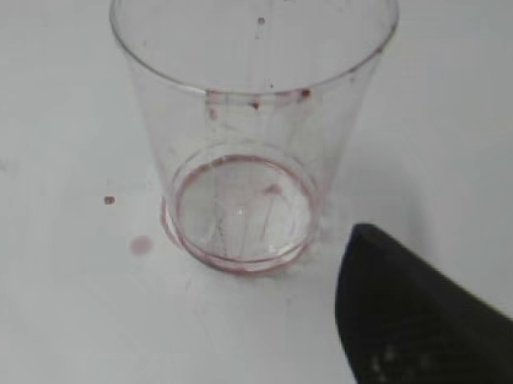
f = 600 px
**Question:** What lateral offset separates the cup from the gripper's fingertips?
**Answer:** Right 1.3 inches.

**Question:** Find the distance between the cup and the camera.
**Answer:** 7.9 inches.

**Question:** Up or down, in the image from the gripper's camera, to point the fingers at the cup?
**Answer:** Up.

